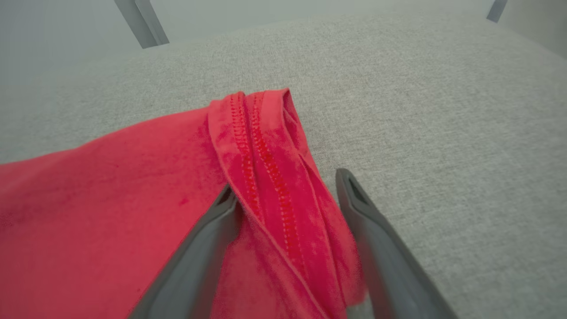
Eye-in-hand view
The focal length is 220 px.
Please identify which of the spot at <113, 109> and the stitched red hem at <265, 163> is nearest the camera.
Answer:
the stitched red hem at <265, 163>
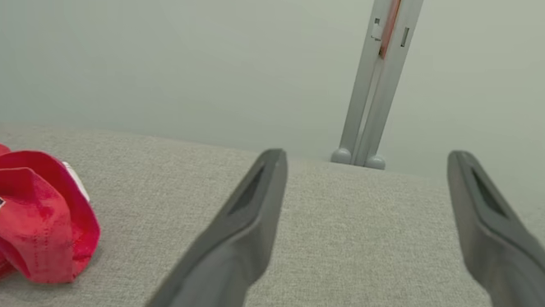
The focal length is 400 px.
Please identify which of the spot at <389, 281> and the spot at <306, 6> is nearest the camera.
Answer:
the spot at <389, 281>
